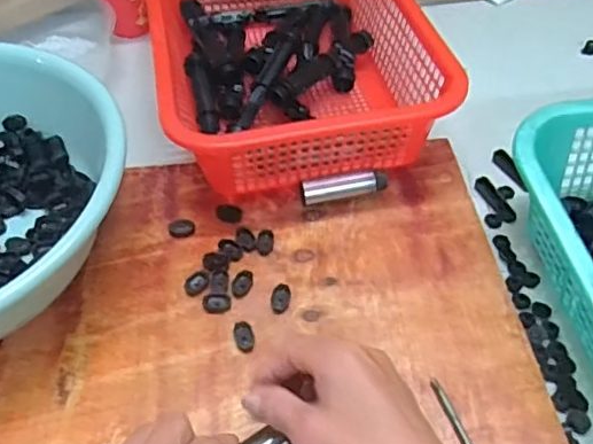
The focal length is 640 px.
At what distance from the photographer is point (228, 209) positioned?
546mm

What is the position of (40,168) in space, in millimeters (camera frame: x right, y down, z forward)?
(-226, -48, 554)

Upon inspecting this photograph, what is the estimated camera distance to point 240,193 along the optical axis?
0.549m

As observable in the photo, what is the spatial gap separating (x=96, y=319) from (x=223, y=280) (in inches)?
3.95

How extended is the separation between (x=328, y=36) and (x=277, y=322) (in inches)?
13.78

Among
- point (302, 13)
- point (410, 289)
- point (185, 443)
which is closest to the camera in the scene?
point (185, 443)

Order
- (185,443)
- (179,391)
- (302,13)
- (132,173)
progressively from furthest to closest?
1. (302,13)
2. (132,173)
3. (179,391)
4. (185,443)

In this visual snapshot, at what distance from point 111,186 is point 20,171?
166 mm

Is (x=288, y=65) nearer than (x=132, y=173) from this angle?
No

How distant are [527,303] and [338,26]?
0.357 m

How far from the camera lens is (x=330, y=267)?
517mm

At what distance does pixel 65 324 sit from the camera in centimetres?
48.1

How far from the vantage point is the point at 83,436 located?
43.0 centimetres

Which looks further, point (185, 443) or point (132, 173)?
point (132, 173)

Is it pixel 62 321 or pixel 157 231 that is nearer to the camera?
pixel 62 321

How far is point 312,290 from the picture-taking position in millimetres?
503

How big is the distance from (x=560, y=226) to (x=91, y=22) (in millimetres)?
557

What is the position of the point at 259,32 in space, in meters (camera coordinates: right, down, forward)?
(-0.041, -0.210, 0.700)

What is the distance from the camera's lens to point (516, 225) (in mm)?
556

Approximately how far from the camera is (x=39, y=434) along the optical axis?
42.9 centimetres

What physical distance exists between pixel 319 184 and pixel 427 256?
0.350ft

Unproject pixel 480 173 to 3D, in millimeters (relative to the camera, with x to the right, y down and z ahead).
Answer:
(168, -44, 588)

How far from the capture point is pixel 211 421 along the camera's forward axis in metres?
0.438
